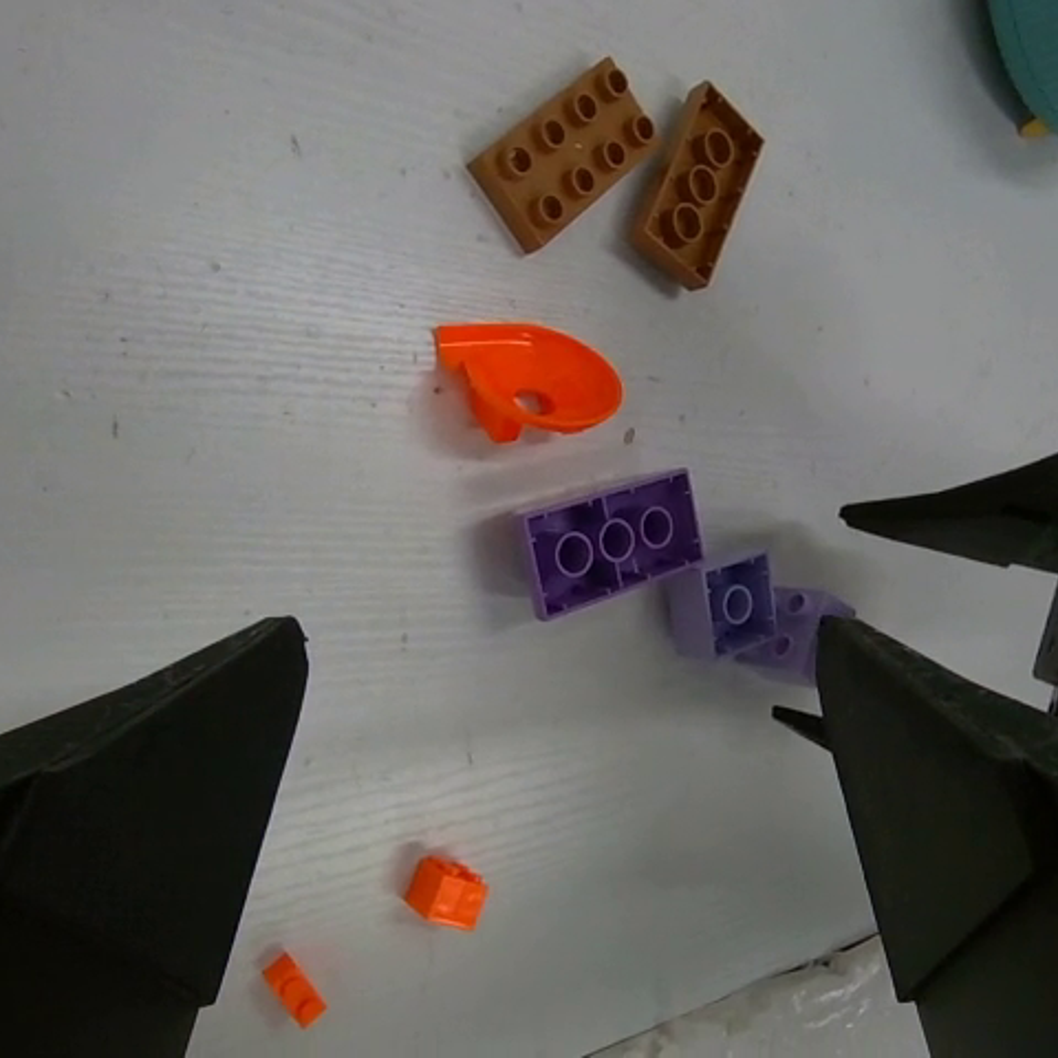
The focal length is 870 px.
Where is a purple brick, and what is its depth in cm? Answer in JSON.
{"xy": [609, 541], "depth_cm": 26.8}
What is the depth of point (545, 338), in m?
0.262
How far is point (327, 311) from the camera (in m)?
0.231
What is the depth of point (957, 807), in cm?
9.5
